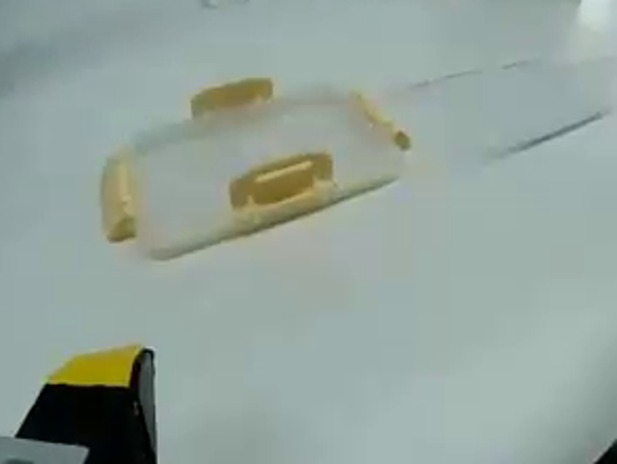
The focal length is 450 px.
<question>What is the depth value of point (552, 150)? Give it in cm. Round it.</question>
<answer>30 centimetres</answer>
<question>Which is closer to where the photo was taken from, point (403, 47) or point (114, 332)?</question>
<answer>Point (114, 332)</answer>
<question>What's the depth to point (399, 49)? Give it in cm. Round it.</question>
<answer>41 centimetres</answer>
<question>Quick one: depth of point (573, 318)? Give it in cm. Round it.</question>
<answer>20 centimetres</answer>
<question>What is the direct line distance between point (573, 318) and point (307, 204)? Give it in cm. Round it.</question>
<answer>16 centimetres</answer>
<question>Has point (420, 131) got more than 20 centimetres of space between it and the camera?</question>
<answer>Yes</answer>
